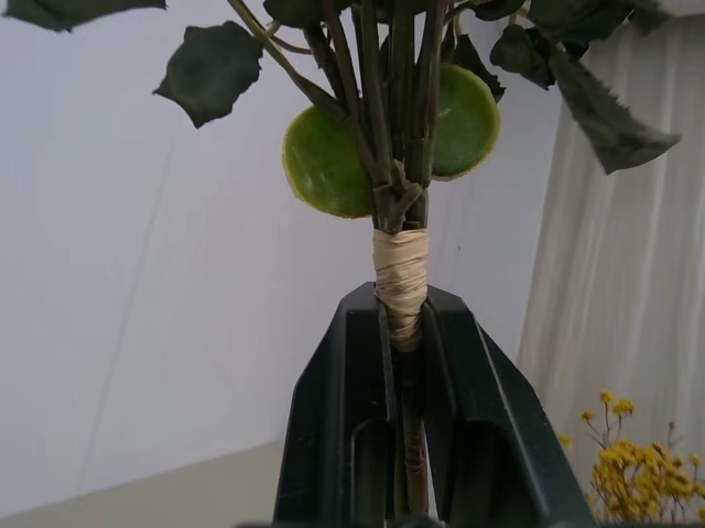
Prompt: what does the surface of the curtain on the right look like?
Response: it has soft vertical folds running down it.

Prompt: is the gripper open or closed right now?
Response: it's closed around something thin between its jaws.

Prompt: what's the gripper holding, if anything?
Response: a bundle of artificial-looking plant stems

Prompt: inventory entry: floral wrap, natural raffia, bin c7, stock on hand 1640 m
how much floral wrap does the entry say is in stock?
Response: 1640 m

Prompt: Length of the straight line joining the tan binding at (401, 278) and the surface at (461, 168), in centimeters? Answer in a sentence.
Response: Going straight from the tan binding at (401, 278) to the surface at (461, 168) covers 2.7 centimetres.

